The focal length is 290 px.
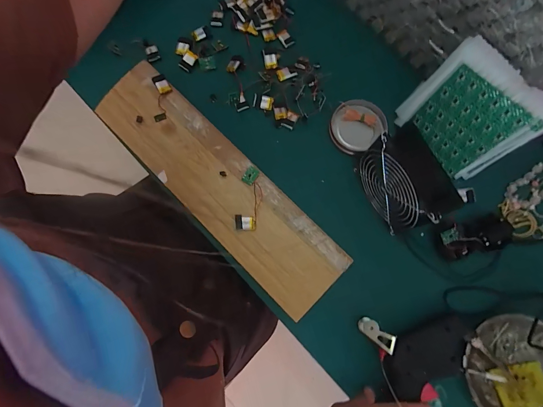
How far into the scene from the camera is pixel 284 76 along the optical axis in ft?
1.596

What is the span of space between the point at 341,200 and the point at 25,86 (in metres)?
0.384

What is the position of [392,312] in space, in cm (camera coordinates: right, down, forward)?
(16.5, 15.0, 40.0)

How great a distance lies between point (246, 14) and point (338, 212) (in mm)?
371

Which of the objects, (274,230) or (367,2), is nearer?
(274,230)

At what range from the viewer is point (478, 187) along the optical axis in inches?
17.65

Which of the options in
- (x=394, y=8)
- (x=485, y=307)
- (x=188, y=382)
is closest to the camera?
(x=188, y=382)

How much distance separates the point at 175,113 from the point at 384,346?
0.449 m

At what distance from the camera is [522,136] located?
14.82 inches

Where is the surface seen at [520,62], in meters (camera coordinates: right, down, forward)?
(0.322, -0.183, 0.378)

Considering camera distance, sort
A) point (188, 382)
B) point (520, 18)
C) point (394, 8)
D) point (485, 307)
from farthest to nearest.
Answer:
1. point (394, 8)
2. point (485, 307)
3. point (520, 18)
4. point (188, 382)

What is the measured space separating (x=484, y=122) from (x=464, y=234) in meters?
0.160

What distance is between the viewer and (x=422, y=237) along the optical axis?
17.21 inches

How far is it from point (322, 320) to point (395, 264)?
0.132 m

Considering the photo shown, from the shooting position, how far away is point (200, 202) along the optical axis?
43.8cm

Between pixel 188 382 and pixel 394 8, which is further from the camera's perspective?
pixel 394 8

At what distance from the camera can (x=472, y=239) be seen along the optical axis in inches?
16.74

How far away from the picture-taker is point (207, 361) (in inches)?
11.24

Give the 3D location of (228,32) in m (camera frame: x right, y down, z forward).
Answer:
(-0.076, -0.298, 0.510)

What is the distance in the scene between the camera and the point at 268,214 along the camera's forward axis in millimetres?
436

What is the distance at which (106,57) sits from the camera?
0.489 metres

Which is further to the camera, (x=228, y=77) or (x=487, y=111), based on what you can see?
(x=228, y=77)

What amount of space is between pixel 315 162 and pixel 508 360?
1.250ft
